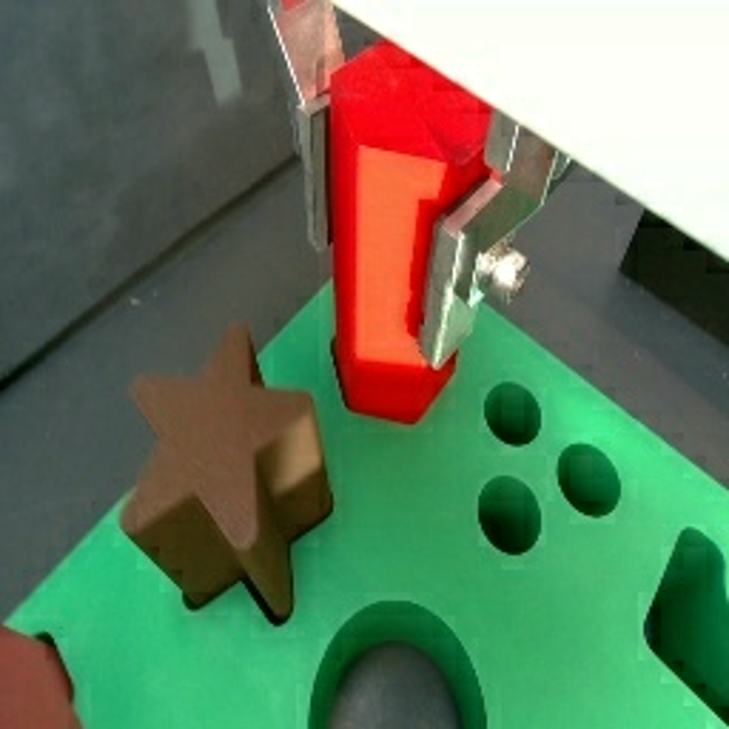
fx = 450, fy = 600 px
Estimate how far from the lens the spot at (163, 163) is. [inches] 11.3 in
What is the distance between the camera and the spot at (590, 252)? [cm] 27.9 cm
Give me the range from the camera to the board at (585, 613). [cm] 14.0 cm
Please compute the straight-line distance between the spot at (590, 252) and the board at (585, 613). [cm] 19.4 cm
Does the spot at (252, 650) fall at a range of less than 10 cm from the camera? no
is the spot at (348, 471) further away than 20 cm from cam no
